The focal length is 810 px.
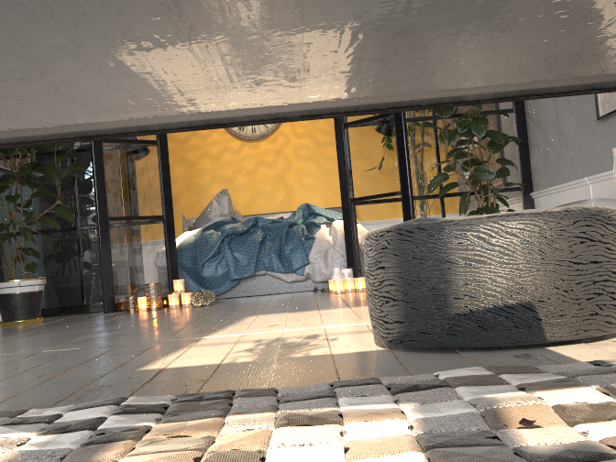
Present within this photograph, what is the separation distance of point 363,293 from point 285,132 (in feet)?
12.0

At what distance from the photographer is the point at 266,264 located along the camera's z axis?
20.8ft

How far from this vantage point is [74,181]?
599 centimetres

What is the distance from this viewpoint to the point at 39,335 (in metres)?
4.03

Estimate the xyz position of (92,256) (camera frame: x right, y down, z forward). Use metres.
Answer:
(-1.61, 0.19, 5.98)

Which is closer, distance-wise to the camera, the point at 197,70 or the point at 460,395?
the point at 197,70

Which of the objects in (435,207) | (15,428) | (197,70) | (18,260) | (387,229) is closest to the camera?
(197,70)

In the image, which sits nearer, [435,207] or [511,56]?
[511,56]

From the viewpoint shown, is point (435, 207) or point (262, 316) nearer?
point (262, 316)

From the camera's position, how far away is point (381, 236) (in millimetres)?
2202

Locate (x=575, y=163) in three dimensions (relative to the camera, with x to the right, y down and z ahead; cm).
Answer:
(165, -42, 506)

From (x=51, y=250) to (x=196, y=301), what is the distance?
108 cm

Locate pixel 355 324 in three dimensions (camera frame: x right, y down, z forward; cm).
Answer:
(18, 36, 313)

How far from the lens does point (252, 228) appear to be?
21.8 feet

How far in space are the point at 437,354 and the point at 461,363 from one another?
0.66 ft

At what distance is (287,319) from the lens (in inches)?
145

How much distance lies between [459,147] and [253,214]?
317cm

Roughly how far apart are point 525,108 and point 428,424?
5.17 metres

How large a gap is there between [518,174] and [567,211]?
4.10 m

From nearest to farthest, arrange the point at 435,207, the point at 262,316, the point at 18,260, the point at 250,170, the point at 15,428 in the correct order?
1. the point at 15,428
2. the point at 262,316
3. the point at 18,260
4. the point at 435,207
5. the point at 250,170

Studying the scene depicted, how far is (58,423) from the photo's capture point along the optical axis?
4.65ft

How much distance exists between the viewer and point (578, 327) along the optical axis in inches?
79.0

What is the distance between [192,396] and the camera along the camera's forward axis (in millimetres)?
1600
